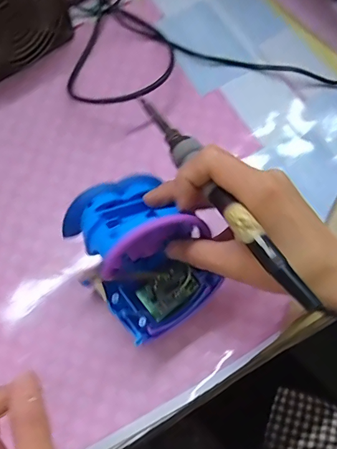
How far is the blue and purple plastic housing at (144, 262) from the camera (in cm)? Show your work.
Edge pixels: (99, 183), (186, 318)
True size across the view ≈ 11.7 cm
Size in the image = sqrt((186 - 99)^2 + (318 - 183)^2) = 161 px
Focal length ≈ 430 px
Distance = focal length * true size / size in the image = 430 * 11.7 / 161 = 31.2 cm
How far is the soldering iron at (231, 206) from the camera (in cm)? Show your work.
Edge pixels: (140, 99), (321, 312)
True size across the view ≈ 18.0 cm
Size in the image = sqrt((321 - 140)^2 + (312 - 99)^2) = 280 px
Distance = focal length * true size / size in the image = 430 * 18.0 / 280 = 27.6 cm
